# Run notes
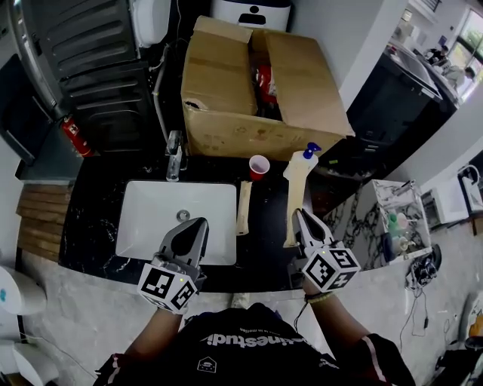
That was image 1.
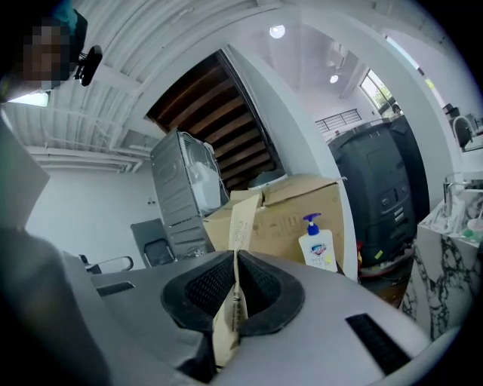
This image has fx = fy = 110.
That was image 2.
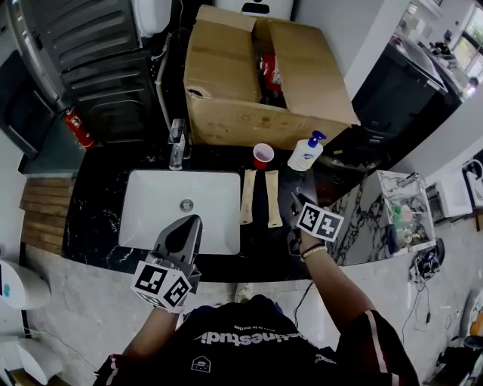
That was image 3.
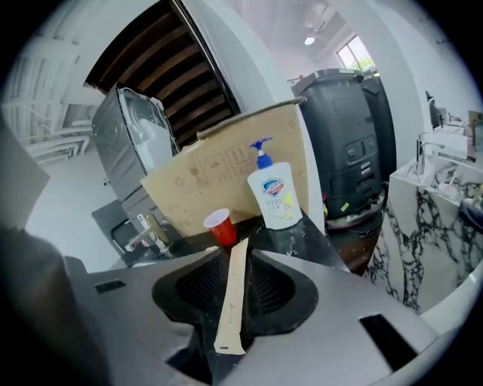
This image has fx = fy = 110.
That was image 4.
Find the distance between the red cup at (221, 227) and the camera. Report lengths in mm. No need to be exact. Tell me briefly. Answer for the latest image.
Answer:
Roughly 253mm from the viewpoint.
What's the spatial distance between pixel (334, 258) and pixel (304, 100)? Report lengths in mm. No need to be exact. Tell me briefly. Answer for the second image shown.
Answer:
About 6578mm, straight-line.
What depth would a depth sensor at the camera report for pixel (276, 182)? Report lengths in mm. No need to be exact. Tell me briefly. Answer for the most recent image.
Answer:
212mm.
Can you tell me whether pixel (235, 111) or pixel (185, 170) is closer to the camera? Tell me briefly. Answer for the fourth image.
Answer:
Looks like pixel (185, 170).
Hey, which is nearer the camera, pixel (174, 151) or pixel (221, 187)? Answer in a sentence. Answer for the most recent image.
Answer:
It looks like pixel (221, 187) is nearer.
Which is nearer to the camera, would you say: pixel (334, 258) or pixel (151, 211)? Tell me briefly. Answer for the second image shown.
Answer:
Pixel (334, 258), by the look of it.
